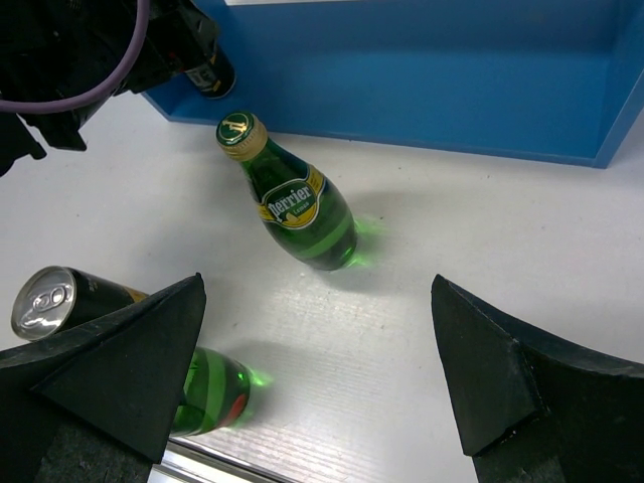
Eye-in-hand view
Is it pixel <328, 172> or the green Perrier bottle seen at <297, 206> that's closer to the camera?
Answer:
the green Perrier bottle seen at <297, 206>
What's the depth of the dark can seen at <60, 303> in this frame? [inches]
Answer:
10.7 inches
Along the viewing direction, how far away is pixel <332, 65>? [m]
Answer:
0.470 meters
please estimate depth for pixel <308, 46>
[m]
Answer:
0.495 meters
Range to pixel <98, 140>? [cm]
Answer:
56.6 centimeters
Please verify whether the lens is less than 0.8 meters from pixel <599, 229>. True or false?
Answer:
true
